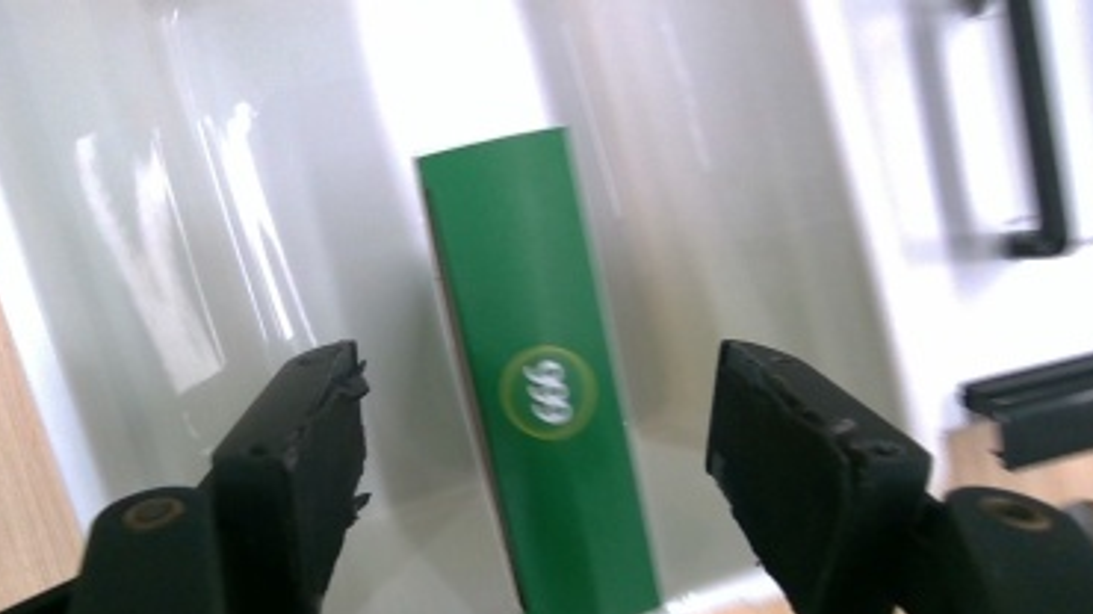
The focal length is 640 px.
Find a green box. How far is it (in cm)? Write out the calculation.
Position in the image: (503, 193)
Edge pixels: (477, 398), (614, 370)
Apparent size = sqrt((614 - 477)**2 + (398 - 370)**2) = 140 px
Physical size ~ 2.5 cm
Distance from the camera = focal length * physical size / apparent size = 640 * 2.5 / 140 = 11.4 cm
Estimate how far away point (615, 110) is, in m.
0.25
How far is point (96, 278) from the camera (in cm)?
24.0
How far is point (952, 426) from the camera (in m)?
0.25
